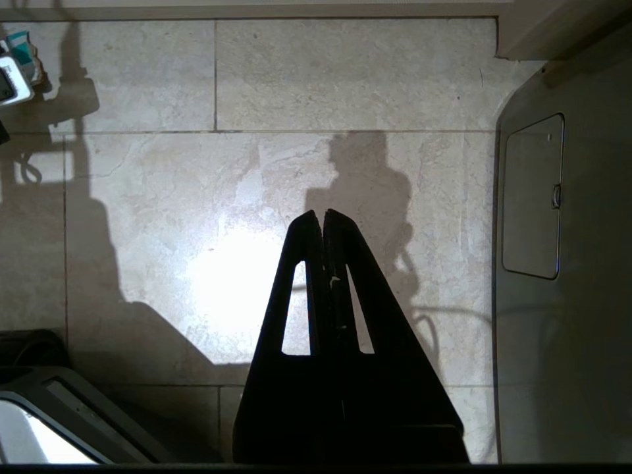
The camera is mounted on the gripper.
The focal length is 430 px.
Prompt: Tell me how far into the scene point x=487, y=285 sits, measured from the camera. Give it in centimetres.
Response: Approx. 57.3 cm.

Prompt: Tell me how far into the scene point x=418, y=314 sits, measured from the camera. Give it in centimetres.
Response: Approx. 56.9 cm.

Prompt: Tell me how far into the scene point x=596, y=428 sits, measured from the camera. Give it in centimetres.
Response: Approx. 38.5 cm.

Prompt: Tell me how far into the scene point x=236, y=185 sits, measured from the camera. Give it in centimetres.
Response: Approx. 54.6 cm.

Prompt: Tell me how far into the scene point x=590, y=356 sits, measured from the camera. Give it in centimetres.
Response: Approx. 39.1 cm.

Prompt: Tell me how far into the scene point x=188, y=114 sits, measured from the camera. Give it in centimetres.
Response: Approx. 54.0 cm.

